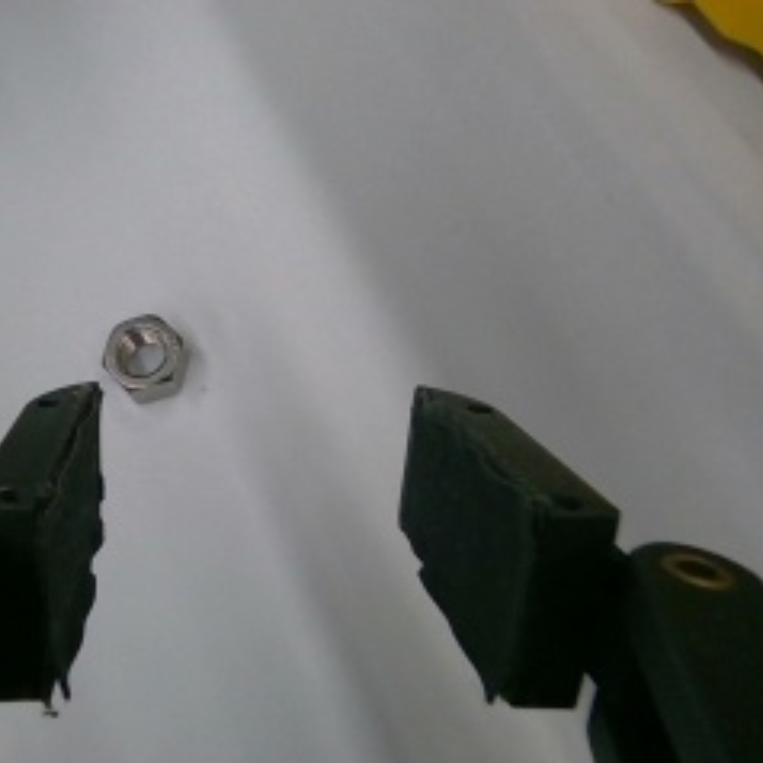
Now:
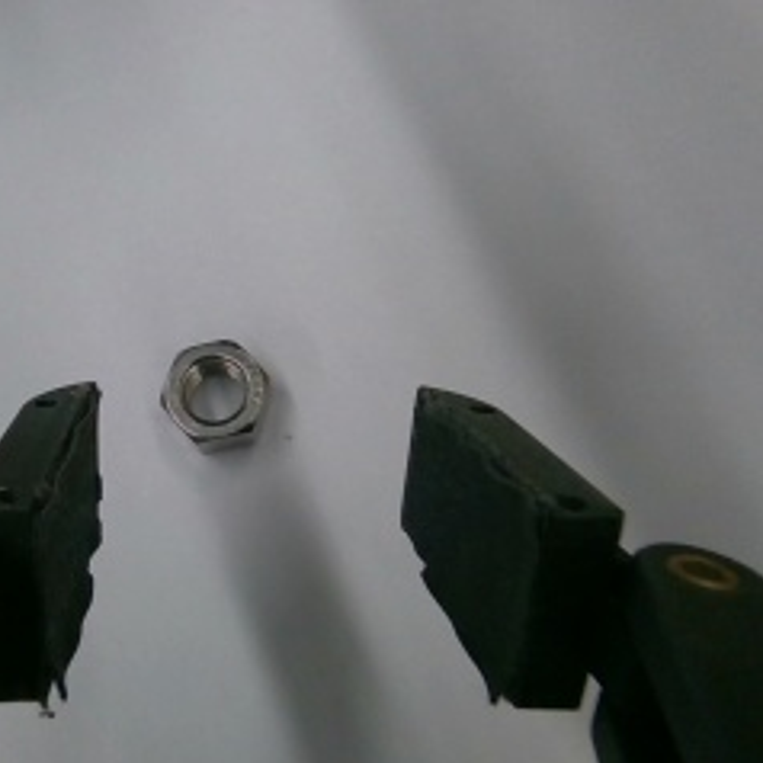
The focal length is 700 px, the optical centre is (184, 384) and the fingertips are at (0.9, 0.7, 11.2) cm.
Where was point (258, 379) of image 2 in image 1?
[173, 341]
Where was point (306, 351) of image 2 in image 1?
[215, 321]
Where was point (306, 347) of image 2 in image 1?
[213, 317]
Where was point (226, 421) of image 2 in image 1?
[151, 374]
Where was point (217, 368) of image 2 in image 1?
[143, 335]
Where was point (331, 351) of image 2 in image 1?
[234, 320]
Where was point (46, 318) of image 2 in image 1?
[18, 313]
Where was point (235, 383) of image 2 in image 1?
[157, 345]
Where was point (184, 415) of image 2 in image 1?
[120, 372]
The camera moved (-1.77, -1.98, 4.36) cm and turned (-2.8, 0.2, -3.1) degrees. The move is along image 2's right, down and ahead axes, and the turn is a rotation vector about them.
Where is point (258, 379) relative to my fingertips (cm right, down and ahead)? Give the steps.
Same point in image 1: (173, 341)
Lens distortion: small
Without the rotation = (173, 341) rotated by (2.8, -0.2, 3.1) degrees = (174, 306)
Parallax in x = 174 - 258 = -84 px
Pixels from centre = 174 - 184 = -10 px
Depth = (focal length * move right - pixels from centre * move ahead) / parallax = (700 * (-1.77) - (-10) * 4.36) / (-84) = (-1239 - (-43.6)) / (-84) = -1195.4 / (-84) = 14.2 cm
Right of the camera = (x - centre x) * depth / focal length = (258 - 184) * 14.2 / 700 = 1.5 cm
Down from the camera = (y - centre y) * depth / focal length = (379 - 384) * 14.2 / 700 = -0.1 cm
Offset = (right, down, depth) - fingertips = (1.5, -0.1, 14.2) - (0.9, 0.7, 11.2) = (0.6, -0.8, 3.0) cm
Would the fingertips close on that exact spot? no
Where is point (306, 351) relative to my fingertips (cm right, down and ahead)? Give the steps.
Same point in image 1: (215, 321)
Lens distortion: small
Without the rotation = (215, 321) rotated by (2.8, -0.2, 3.1) degrees = (217, 288)
Parallax in x = 217 - 306 = -89 px
Pixels from centre = 217 - 184 = 33 px
Depth = (focal length * move right - pixels from centre * move ahead) / parallax = (700 * (-1.77) - 33 * 4.36) / (-89) = (-1239 - 143.88) / (-89) = -1382.88 / (-89) = 15.5 cm
Right of the camera = (x - centre x) * depth / focal length = (306 - 184) * 15.5 / 700 = 2.7 cm
Down from the camera = (y - centre y) * depth / focal length = (351 - 384) * 15.5 / 700 = -0.7 cm
Offset = (right, down, depth) - fingertips = (2.7, -0.7, 15.5) - (0.9, 0.7, 11.2) = (1.8, -1.4, 4.3) cm
Would the fingertips close on that exact spot? no
